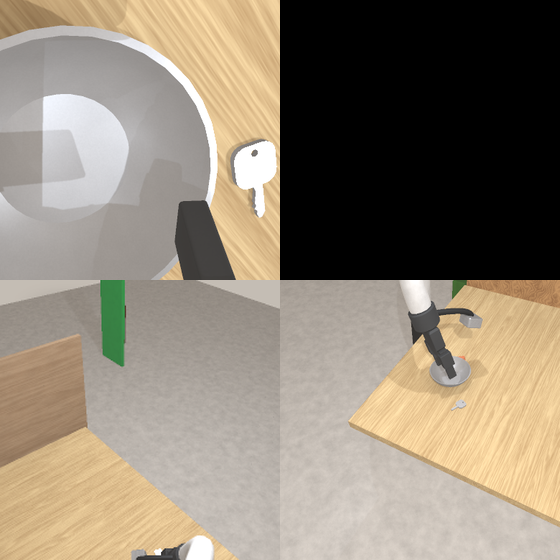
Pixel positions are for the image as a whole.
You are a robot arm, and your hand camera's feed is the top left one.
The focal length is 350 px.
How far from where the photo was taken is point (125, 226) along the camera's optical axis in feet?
0.537

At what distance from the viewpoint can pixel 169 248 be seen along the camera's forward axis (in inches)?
6.03

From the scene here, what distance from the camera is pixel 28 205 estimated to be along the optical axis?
0.154m

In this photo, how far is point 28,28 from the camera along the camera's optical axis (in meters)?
0.136

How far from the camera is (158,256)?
0.154m

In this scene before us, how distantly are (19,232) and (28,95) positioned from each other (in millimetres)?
61

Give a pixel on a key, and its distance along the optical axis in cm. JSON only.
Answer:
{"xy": [254, 169], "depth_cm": 18.9}

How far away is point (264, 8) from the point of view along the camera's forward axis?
0.550 feet

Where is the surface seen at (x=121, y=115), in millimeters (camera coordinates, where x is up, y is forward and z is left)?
(10, 154, 8)

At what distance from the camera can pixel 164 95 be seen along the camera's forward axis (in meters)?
0.139

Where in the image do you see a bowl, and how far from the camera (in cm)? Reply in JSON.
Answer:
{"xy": [60, 165], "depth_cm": 15.3}

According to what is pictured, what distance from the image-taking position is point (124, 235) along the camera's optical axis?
16.3 cm

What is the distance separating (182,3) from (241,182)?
0.095m

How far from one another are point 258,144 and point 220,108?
29 millimetres

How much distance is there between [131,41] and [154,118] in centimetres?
4.2

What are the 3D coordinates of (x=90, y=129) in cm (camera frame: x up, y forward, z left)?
(0.5, 15.3, 2.1)
